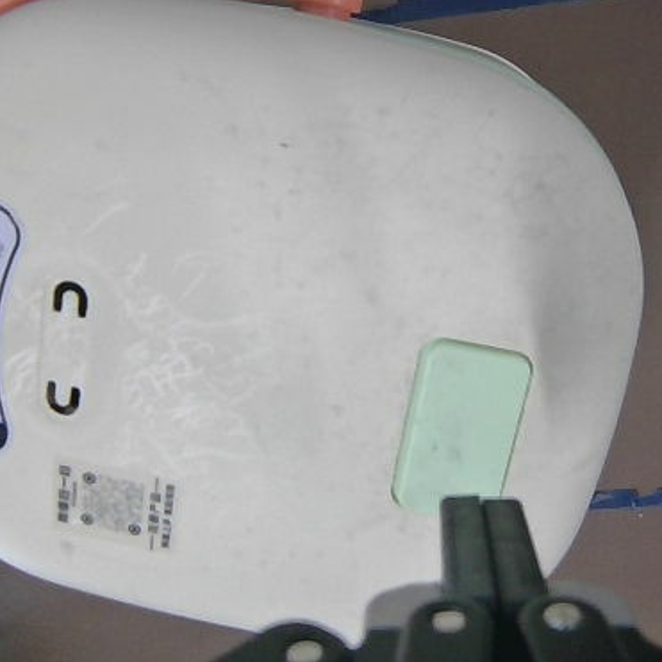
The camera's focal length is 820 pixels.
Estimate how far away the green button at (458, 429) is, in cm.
19.0
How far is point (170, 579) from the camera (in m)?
0.20
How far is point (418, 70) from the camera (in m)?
0.18
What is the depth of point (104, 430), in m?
0.20
